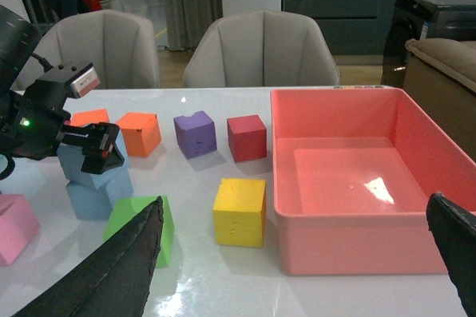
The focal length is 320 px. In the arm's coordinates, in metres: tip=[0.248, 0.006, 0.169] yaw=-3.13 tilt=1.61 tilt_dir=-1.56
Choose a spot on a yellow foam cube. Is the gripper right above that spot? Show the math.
Yellow foam cube: pixel (240, 201)
Going straight down, the gripper lands: below the image
Offset right in the image ~ -0.033 m
Offset up in the image ~ 0.229 m
Image right, in the arm's axes = (cos(yaw), sin(yaw)) = (cos(-3.13), sin(-3.13)) = (-1.000, -0.012)
Image up, in the arm's axes = (-sin(yaw), cos(yaw)) = (0.012, -1.000)
Move = offset right * image right + offset up * image up = -0.033 * (-1.000, -0.012) + 0.229 * (0.012, -1.000) = (0.036, -0.229) m
New position = tip + move = (0.248, 0.006) + (0.036, -0.229) = (0.284, -0.223) m
Distance to move = sqrt(0.036**2 + (-0.229)**2) = 0.232 m
Lined up (within 0.02 m)? 0.232 >= 0.02, so no
